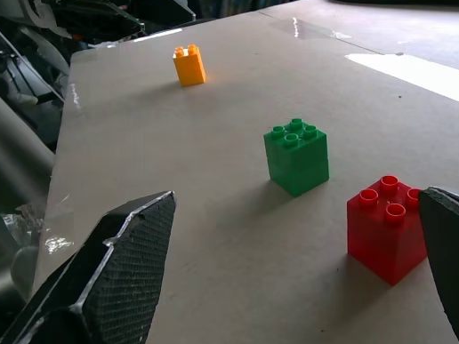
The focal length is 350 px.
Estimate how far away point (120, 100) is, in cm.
42.4
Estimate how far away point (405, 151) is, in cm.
25.2
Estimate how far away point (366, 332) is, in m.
0.15
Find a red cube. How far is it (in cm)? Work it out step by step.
Location: (386, 242)
Endpoints: (378, 181), (391, 284)
Size in the image = √((391 - 378)² + (284 - 181)²) = 104 px
Actual size ≈ 5.0 cm
Depth = focal length · actual size / size in the image = 350 · 5.0 / 104 = 16.8 cm
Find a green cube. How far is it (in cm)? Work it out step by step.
Location: (295, 146)
Endpoints: (292, 120), (303, 192)
Size in the image = √((303 - 292)² + (192 - 120)²) = 73 px
Actual size ≈ 4.8 cm
Depth = focal length · actual size / size in the image = 350 · 4.8 / 73 = 23.0 cm
